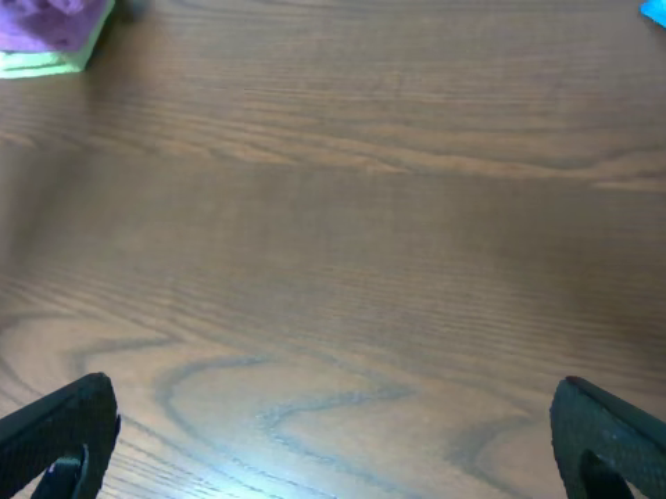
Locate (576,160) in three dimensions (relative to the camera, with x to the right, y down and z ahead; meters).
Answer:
(0.195, -0.072, 0.359)

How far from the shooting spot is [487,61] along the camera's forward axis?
419 millimetres

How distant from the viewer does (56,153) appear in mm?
514

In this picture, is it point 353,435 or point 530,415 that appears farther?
point 353,435

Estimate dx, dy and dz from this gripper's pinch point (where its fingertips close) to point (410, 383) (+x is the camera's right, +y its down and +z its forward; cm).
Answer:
(5.6, 6.1, 22.8)

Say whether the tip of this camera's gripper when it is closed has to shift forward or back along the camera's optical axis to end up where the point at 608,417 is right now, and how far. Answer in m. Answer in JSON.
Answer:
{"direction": "back", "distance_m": 0.018}

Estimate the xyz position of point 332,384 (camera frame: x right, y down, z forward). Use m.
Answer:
(0.000, 0.101, 0.336)

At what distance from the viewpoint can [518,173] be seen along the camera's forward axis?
36.7 centimetres

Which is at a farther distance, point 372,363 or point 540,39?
point 540,39

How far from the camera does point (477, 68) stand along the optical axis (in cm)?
41.8

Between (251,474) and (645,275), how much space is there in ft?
1.028

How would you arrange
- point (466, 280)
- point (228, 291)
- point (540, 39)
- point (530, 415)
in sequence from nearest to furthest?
1. point (530, 415)
2. point (466, 280)
3. point (228, 291)
4. point (540, 39)

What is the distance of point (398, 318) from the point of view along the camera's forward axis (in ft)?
1.128

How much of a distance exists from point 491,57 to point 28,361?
1.690 feet

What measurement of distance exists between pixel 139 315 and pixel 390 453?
245mm

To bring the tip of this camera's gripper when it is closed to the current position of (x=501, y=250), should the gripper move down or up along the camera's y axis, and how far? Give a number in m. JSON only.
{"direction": "up", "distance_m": 0.034}

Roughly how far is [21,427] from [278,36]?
0.509 m

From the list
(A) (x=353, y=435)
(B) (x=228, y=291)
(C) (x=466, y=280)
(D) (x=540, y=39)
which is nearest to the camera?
(A) (x=353, y=435)

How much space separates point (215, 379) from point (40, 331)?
0.635 feet

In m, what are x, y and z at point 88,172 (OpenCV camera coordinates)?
(-0.268, -0.084, 0.488)

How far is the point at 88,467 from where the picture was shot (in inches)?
3.34

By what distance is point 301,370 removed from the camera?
34.6cm

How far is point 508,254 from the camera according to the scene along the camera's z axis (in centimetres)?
34.3

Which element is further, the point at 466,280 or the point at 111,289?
the point at 111,289

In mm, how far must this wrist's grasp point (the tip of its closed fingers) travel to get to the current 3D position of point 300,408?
255

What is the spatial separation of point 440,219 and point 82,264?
0.344 m

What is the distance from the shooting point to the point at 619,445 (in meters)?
0.075
